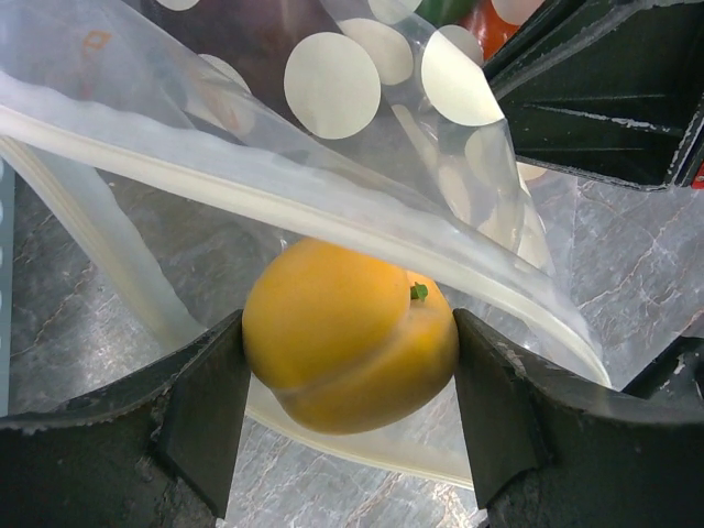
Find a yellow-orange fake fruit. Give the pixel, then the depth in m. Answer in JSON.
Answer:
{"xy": [342, 336], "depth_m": 0.111}

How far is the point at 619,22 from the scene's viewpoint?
0.108 meters

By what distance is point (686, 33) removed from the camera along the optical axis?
0.356 ft

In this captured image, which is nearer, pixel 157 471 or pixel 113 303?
pixel 157 471

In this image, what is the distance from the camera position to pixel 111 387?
8.4 cm

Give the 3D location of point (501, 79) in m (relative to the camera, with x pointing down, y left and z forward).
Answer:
(-0.061, -0.047, 0.141)

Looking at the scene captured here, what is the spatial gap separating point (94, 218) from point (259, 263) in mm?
67

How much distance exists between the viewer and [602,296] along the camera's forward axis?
0.277 m

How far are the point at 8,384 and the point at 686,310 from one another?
40.2cm

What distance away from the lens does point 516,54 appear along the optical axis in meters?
0.143

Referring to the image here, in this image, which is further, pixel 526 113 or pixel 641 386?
pixel 641 386

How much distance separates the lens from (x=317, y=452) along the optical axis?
20.8 cm

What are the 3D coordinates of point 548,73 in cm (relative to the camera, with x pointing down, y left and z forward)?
(-5.7, -5.7, 12.7)

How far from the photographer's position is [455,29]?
0.165 meters

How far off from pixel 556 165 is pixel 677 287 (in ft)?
0.736

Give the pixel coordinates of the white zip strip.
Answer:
(331,210)

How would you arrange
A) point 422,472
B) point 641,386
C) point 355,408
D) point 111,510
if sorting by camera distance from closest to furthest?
point 111,510 < point 355,408 < point 422,472 < point 641,386

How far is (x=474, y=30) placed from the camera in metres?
0.170

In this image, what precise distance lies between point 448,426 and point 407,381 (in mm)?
141
